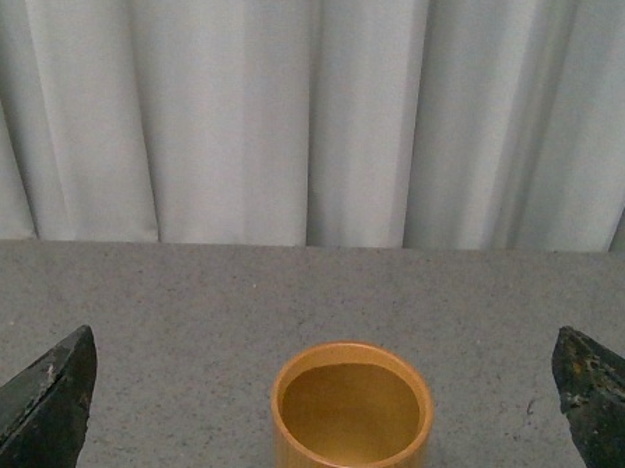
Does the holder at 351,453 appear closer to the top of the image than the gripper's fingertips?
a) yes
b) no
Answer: b) no
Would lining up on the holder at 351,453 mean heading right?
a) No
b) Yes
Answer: b) Yes
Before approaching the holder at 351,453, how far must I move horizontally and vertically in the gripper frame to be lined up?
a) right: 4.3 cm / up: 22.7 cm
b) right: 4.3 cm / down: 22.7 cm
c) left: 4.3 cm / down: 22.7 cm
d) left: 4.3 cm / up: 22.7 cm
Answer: b) right: 4.3 cm / down: 22.7 cm
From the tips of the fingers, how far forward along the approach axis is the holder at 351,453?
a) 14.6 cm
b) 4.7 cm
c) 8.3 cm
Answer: a) 14.6 cm
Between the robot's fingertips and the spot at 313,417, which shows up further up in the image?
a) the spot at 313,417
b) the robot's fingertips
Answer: b) the robot's fingertips
